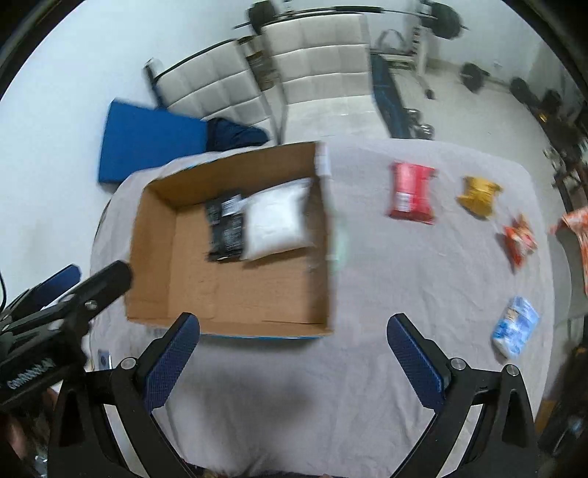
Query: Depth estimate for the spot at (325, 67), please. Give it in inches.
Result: 26.8 inches
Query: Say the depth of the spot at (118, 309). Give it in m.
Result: 0.403 meters
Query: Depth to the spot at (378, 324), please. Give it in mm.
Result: 301 millimeters
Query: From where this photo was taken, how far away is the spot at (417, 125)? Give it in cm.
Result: 108.1 centimeters
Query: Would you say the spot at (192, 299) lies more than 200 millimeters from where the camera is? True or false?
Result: true
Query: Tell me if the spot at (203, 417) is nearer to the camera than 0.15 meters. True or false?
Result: false
